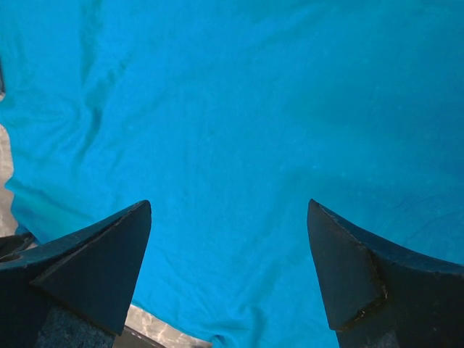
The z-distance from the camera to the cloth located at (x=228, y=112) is 10.3 inches.
